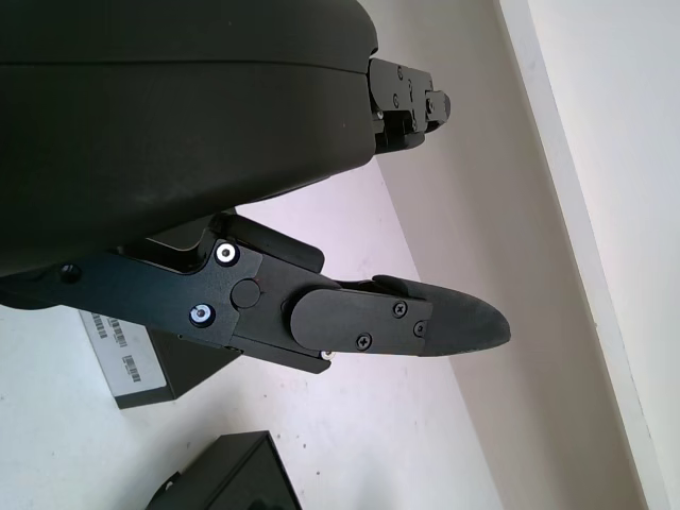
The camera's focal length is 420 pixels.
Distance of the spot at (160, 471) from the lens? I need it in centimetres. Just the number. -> 18.7
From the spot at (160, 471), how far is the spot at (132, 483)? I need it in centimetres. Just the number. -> 1.4
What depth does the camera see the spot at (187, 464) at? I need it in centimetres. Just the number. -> 20.0
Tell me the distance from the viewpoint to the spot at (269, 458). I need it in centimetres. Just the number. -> 19.7
